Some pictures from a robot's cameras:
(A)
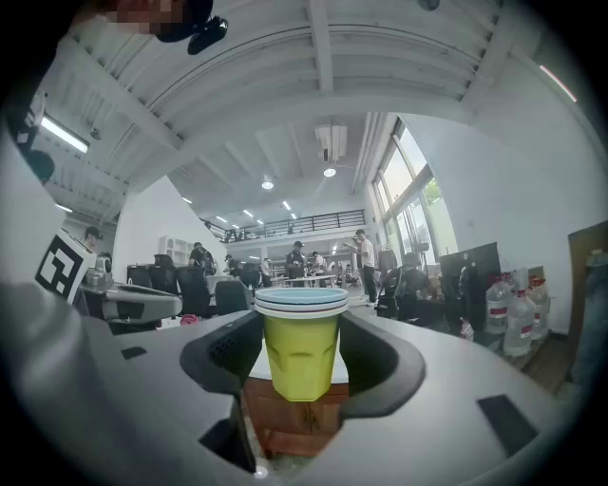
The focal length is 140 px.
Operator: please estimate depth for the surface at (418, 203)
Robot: 296 cm
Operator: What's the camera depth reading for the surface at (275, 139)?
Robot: 446 cm
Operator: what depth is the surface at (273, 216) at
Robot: 729 cm
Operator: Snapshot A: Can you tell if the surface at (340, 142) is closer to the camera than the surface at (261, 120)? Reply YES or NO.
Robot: NO
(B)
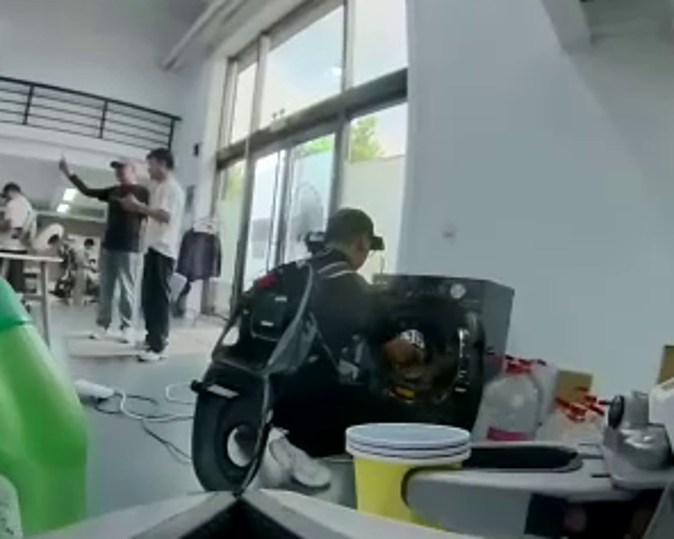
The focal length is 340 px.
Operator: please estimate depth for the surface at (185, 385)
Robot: 192 cm
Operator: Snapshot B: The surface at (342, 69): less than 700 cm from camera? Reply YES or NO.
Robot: YES
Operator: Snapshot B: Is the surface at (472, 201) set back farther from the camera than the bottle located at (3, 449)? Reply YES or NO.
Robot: YES
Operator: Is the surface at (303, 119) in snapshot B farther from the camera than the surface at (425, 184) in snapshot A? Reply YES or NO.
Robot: YES
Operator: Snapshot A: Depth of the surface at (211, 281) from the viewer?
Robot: 188 cm
